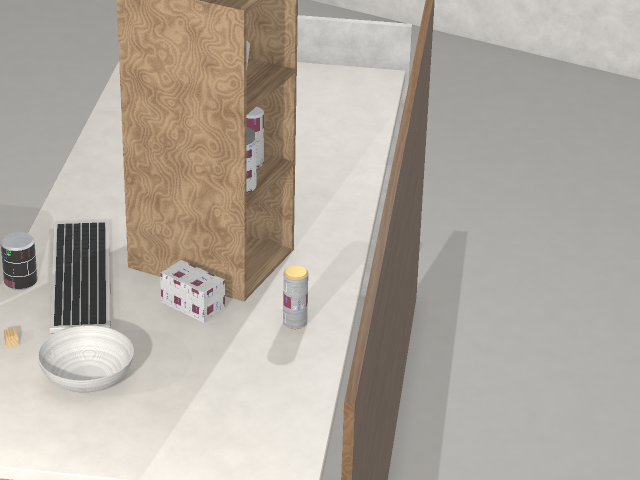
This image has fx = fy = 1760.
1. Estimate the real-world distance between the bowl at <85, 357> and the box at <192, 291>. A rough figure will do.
about 0.3 metres
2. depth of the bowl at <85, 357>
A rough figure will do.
about 3.7 metres
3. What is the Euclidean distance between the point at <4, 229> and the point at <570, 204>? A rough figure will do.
about 1.8 metres
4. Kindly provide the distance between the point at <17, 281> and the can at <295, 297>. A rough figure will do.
about 0.6 metres
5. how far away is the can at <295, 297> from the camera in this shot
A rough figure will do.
about 3.7 metres
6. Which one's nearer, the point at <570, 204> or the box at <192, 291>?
the box at <192, 291>
